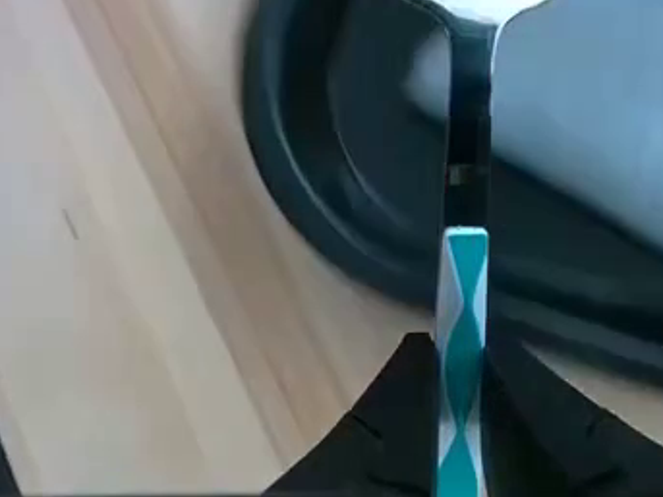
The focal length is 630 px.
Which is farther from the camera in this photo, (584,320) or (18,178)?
(18,178)

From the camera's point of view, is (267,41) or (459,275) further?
(267,41)

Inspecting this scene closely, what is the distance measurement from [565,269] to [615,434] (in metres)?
0.106

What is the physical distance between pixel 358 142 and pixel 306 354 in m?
0.063

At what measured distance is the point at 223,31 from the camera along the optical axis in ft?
0.679

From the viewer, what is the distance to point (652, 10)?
170 mm

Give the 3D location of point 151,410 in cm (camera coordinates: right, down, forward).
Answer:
(-5.4, 5.0, 20.1)

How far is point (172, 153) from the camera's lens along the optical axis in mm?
207

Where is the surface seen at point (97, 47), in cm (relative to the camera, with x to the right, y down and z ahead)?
(-7.4, -6.4, 21.3)

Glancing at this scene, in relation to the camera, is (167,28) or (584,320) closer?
(584,320)

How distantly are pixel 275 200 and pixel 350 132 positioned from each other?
0.030 meters

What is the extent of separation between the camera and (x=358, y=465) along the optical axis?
6.3 cm

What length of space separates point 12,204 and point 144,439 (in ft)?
0.281

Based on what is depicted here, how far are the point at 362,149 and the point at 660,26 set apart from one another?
92 millimetres

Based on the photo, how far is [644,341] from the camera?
0.158 m

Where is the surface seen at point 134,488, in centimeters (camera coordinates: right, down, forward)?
(-5.9, 7.3, 19.8)

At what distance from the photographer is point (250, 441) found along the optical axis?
0.193 metres

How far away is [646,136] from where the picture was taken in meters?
0.167

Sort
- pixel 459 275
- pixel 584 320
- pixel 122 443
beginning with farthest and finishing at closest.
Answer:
pixel 122 443 → pixel 584 320 → pixel 459 275

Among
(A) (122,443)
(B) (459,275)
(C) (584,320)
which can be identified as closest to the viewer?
(B) (459,275)

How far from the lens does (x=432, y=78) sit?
17.1cm

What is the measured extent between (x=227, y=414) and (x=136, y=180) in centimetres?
7.8

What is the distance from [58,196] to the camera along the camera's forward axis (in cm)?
21.1
